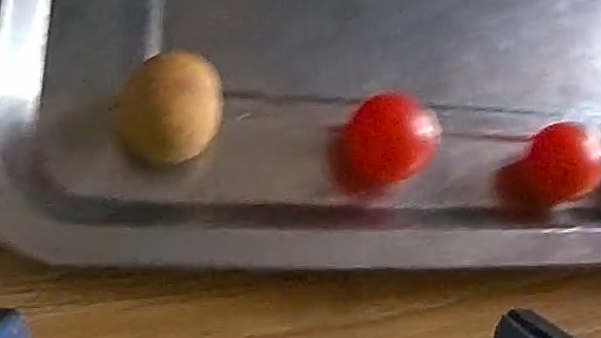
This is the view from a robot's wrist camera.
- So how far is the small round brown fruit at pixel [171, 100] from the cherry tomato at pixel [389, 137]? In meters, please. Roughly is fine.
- They're about 0.06 meters apart.
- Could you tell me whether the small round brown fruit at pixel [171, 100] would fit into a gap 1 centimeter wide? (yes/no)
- no
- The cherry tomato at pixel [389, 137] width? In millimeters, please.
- Around 24 millimeters, I'd say.
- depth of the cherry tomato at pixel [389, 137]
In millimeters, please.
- About 203 millimeters from the camera.
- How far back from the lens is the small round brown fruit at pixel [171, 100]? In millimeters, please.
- Approximately 192 millimeters.
